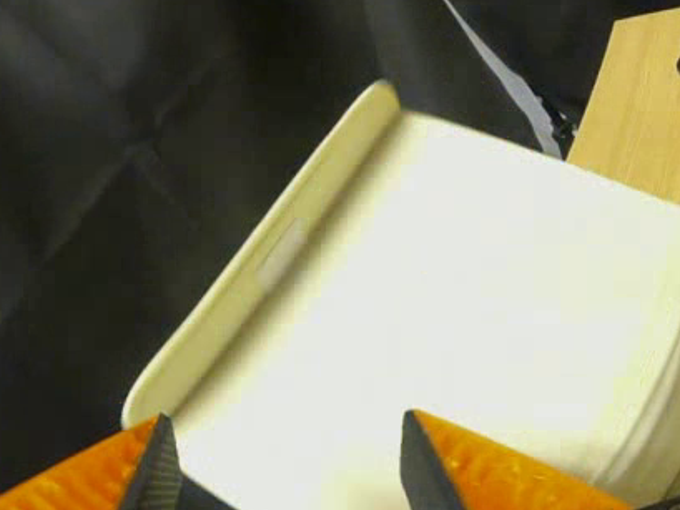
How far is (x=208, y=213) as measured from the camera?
2.480 feet

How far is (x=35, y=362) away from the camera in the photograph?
0.650 meters

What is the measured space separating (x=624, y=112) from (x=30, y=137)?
75.2 cm

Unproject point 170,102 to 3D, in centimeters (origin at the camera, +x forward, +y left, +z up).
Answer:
(70.9, 23.6, 24.4)

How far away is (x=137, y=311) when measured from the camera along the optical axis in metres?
0.719

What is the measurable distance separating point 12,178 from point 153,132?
0.210 metres

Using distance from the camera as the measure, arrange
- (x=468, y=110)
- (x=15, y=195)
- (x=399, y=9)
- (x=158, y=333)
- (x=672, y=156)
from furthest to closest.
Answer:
(x=468, y=110)
(x=399, y=9)
(x=158, y=333)
(x=15, y=195)
(x=672, y=156)

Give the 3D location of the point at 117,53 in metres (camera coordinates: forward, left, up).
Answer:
(0.664, 0.307, 0.317)

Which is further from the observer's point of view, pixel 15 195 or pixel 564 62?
pixel 564 62

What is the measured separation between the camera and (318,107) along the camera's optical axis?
826 millimetres

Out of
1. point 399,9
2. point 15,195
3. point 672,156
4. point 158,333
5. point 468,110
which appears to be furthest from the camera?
point 468,110

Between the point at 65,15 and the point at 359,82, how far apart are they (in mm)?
483

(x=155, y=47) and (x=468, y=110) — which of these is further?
(x=468, y=110)

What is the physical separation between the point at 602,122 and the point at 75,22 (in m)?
0.713

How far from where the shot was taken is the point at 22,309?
637 millimetres

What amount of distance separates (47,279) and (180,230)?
203mm

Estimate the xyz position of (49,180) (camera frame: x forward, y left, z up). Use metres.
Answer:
(0.643, 0.383, 0.107)

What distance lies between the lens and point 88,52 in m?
0.647

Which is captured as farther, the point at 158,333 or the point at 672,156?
the point at 158,333

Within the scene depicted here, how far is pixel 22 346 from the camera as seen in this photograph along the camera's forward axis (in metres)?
0.639

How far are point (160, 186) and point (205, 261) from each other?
138 mm

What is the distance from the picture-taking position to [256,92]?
0.772 m

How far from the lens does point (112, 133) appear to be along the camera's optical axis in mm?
677
